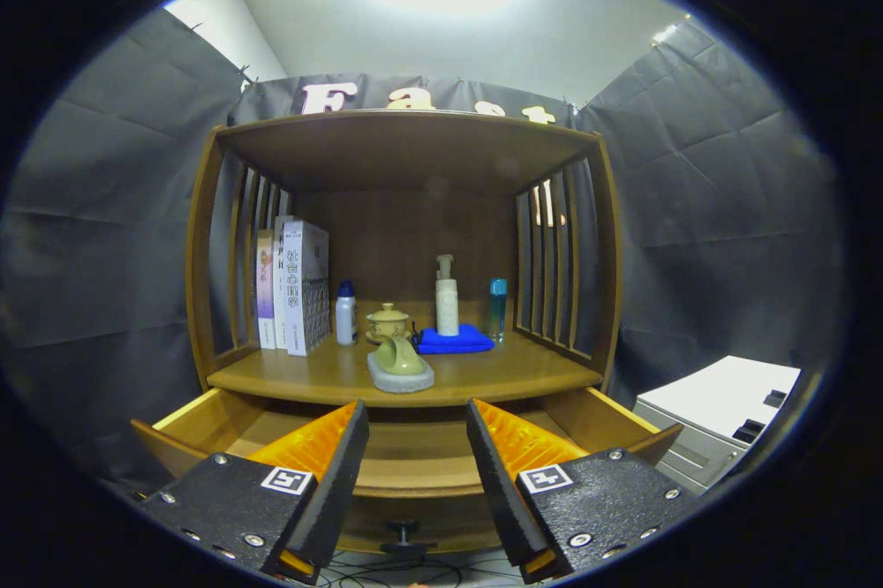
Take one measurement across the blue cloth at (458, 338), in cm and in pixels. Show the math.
True size ~ 12.2 cm
Opposite edges: (421, 340), (488, 337)
Apparent size = sqrt((488 - 421)**2 + (340 - 337)**2) = 67 px
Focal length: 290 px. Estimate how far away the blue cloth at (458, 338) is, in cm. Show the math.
Distance = focal length * true size / apparent size = 290 * 12.2 / 67 = 52.8 cm
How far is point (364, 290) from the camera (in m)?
0.65
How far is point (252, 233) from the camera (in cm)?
43.3
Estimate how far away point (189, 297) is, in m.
0.28
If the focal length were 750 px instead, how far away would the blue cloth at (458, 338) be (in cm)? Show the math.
Distance = focal length * true size / apparent size = 750 * 12.2 / 67 = 136.6 cm
